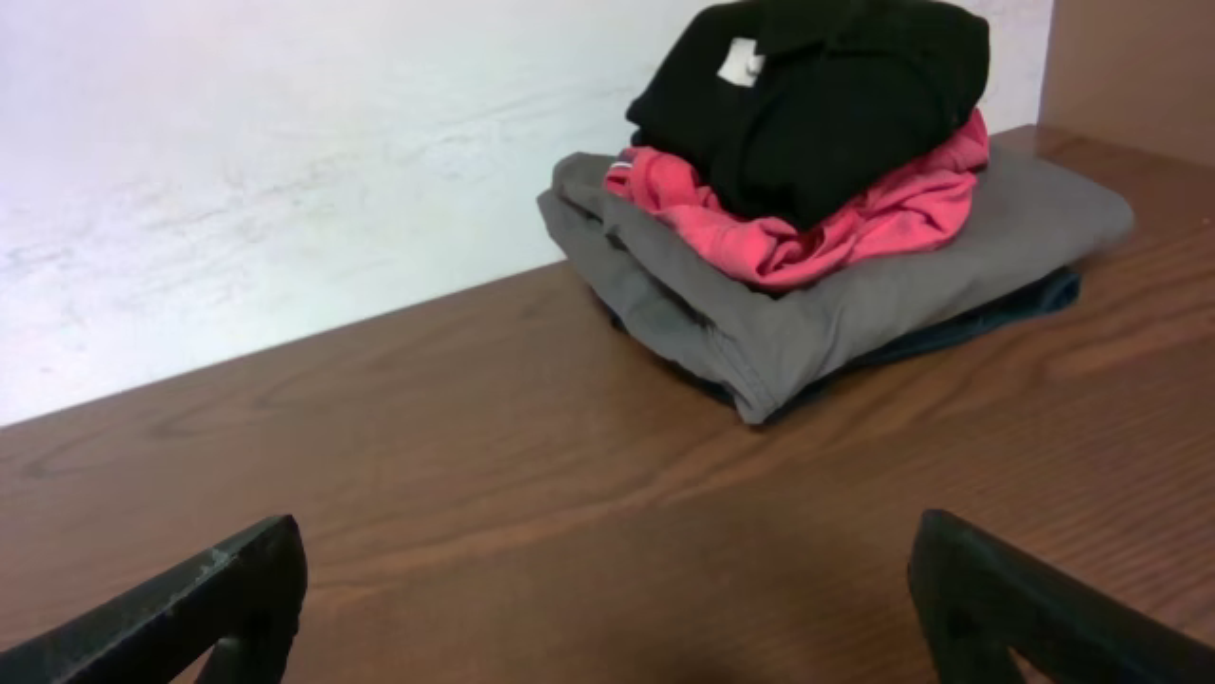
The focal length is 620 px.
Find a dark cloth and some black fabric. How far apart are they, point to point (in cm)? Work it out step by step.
Dark cloth: at (862, 95), depth: about 32.3 cm
Black fabric: at (1048, 295), depth: about 37.4 cm
Offset in the image plane: about 17.0 cm
Depth offset = 37.4 - 32.3 = 5.1 cm
Total distance = sqrt(offset in the image plane^2 + depth offset^2) = sqrt(17.0^2 + 5.1^2) = 17.7 cm
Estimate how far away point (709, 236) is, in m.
0.346
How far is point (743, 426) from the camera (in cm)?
36.2
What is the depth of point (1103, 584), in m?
0.237
